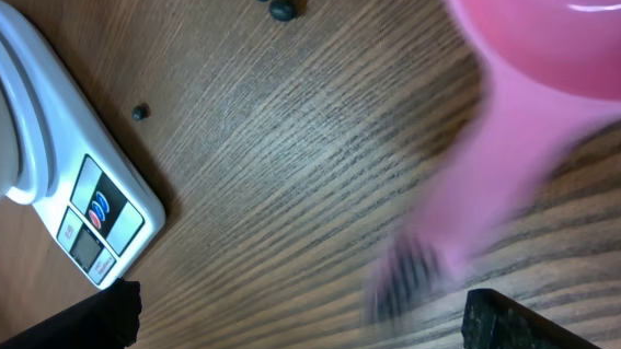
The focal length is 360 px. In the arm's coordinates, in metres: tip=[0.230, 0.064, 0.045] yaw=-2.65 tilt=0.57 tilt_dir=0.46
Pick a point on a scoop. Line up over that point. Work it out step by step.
Scoop: pixel (561, 32)
Where the gripper would land: (383, 213)
Gap right in the picture ≈ 0.042 m
Gap up in the picture ≈ 0.068 m
Picture right, in the arm's axes = (cos(yaw), sin(yaw)) = (cos(-2.65), sin(-2.65)) = (-0.882, -0.472)
Picture up, in the arm's axes = (-sin(yaw), cos(yaw)) = (0.472, -0.882)
Move = gap right · picture right + gap up · picture up = 0.042 · (-0.882, -0.472) + 0.068 · (0.472, -0.882) = (-0.005, -0.080) m
Goal = tip + move = (0.230, 0.064) + (-0.005, -0.080) = (0.225, -0.016) m
Length of the move = √((-0.005)² + (-0.080)²) = 0.080 m
Already lined up (within 0.02 m)? 0.080 ≥ 0.02, so no
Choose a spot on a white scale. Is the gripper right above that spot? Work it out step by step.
White scale: pixel (99, 207)
Where the gripper would land: (383, 213)
Gap right in the picture ≈ -0.189 m
Gap up in the picture ≈ -0.045 m
Picture right, in the arm's axes = (cos(yaw), sin(yaw)) = (cos(-2.65), sin(-2.65)) = (-0.882, -0.472)
Picture up, in the arm's axes = (-sin(yaw), cos(yaw)) = (0.472, -0.882)
Move = gap right · picture right + gap up · picture up = -0.189 · (-0.882, -0.472) + (-0.045) · (0.472, -0.882) = (0.145, 0.129) m
Goal = tip + move = (0.230, 0.064) + (0.145, 0.129) = (0.375, 0.193) m
Length of the move = √(0.145² + 0.129²) = 0.194 m
Lined up (within 0.02 m)? 0.194 ≥ 0.02, so no
